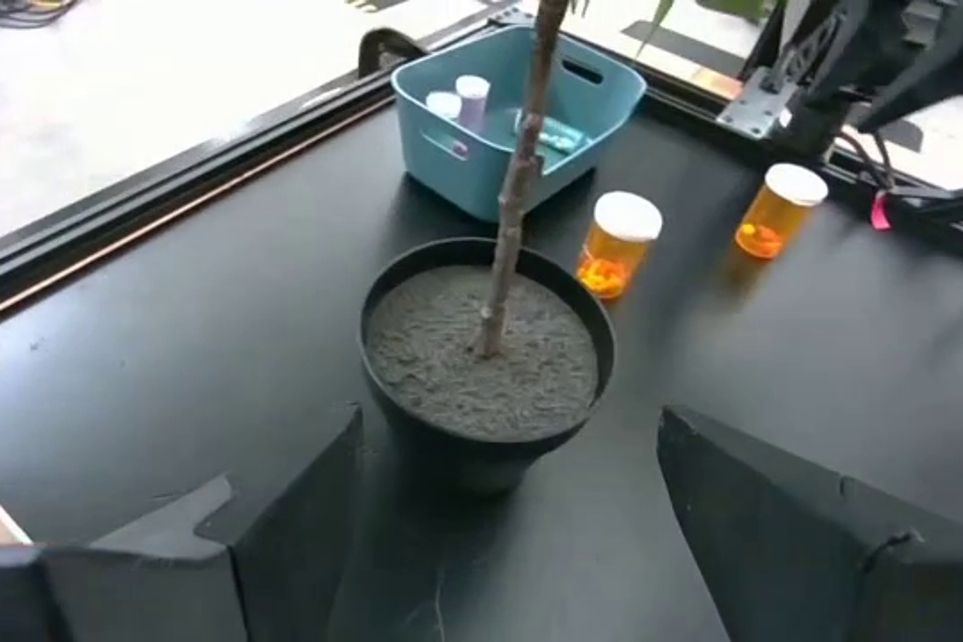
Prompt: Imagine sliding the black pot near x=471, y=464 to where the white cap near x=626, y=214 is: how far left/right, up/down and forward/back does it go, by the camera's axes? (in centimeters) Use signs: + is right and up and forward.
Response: (10.7, 13.7, 13.4)

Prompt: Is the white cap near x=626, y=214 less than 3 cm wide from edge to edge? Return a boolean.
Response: False

